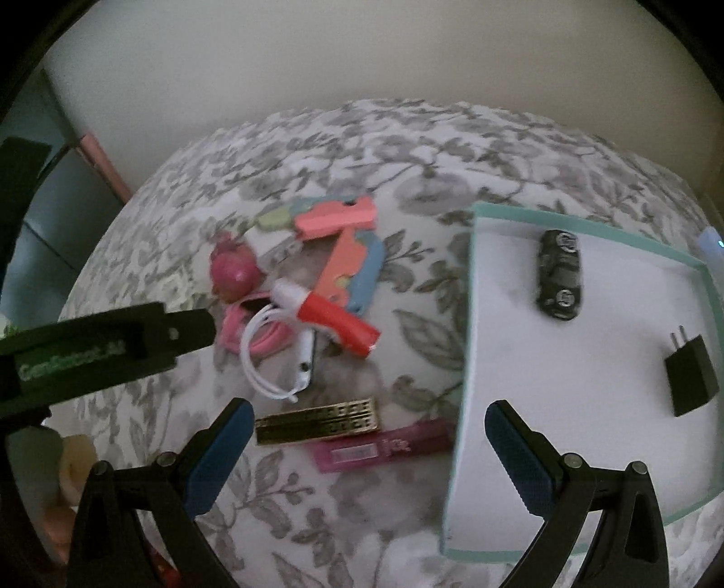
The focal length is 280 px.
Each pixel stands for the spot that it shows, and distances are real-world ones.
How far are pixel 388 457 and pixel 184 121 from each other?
96.7cm

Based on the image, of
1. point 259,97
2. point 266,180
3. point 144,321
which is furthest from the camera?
point 259,97

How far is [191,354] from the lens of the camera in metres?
0.216

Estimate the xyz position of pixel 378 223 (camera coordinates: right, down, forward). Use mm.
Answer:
(11, -86, 239)

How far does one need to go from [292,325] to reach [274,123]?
488 mm

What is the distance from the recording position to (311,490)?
5.91 inches

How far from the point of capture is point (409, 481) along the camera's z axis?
0.144 m

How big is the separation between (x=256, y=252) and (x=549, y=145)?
37.9cm

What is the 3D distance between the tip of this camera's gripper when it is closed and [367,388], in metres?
0.047

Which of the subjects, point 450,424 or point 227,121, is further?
point 227,121

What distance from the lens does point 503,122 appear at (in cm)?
29.5

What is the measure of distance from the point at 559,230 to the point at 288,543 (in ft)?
0.959

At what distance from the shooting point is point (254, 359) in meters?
0.201

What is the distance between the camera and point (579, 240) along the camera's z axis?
0.178 m

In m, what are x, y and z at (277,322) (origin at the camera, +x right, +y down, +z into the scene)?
(-0.065, 0.003, 0.195)

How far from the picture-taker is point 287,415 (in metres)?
0.162

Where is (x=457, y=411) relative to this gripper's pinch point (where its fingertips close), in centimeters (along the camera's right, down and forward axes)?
(5.4, 2.0, 2.8)

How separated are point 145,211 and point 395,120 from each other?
51.3 cm

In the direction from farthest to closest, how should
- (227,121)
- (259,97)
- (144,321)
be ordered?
(227,121) > (259,97) > (144,321)

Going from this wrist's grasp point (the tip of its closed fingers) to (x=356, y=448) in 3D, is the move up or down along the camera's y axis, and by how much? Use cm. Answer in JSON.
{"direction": "down", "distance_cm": 3.9}

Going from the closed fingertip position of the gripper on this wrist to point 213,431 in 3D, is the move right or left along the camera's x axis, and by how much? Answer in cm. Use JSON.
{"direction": "left", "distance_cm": 5.2}

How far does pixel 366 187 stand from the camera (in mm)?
264

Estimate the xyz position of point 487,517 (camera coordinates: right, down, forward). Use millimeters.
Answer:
(70, 116, 121)

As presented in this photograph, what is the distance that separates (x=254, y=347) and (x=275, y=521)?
12.7 cm

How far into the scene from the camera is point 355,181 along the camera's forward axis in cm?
26.9

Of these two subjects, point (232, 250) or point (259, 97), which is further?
point (259, 97)

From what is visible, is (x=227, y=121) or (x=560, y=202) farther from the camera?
(x=227, y=121)
